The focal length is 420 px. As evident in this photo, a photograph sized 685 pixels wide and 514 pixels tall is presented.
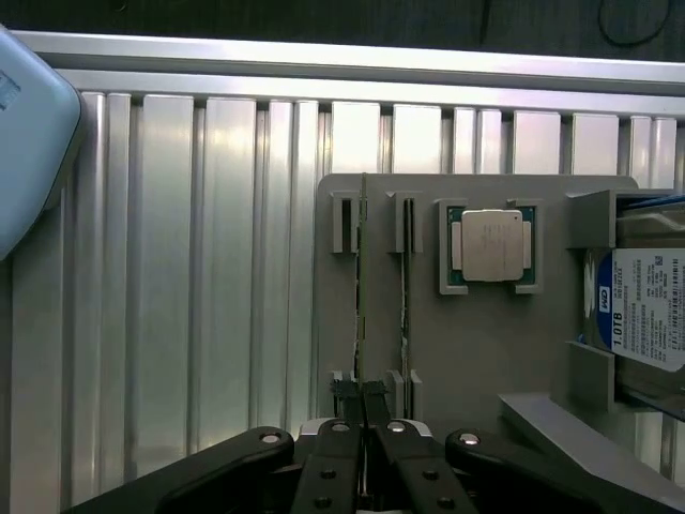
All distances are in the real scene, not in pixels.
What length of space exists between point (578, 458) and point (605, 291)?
10.2 cm

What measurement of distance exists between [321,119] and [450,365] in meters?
0.179

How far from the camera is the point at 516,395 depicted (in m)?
0.270

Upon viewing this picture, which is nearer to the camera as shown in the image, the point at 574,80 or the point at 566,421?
the point at 566,421

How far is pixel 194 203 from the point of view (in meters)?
0.269

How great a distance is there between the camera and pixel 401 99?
0.895ft

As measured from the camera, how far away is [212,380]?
0.270 metres

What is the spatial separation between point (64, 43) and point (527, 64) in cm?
29.8

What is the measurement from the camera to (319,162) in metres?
0.273

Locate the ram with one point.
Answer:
(362,278)

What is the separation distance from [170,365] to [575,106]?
314 millimetres

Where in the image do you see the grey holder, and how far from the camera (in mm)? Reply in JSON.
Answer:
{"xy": [472, 353], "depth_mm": 268}

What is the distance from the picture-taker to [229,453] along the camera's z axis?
0.092 meters

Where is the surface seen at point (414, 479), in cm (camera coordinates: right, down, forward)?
(1.4, 4.3, 8.2)

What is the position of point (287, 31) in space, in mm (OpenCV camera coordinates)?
(-144, -613, 1114)

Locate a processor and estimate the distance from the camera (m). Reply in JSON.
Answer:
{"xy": [491, 243], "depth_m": 0.254}

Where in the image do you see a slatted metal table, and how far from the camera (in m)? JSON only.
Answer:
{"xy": [214, 268], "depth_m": 0.269}

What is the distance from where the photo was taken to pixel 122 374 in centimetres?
26.7

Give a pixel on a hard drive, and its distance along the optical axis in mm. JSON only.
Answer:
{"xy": [649, 312], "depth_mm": 212}

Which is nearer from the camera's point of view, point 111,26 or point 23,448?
point 23,448

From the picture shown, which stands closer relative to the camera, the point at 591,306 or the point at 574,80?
the point at 591,306

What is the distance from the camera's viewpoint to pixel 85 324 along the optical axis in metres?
0.266
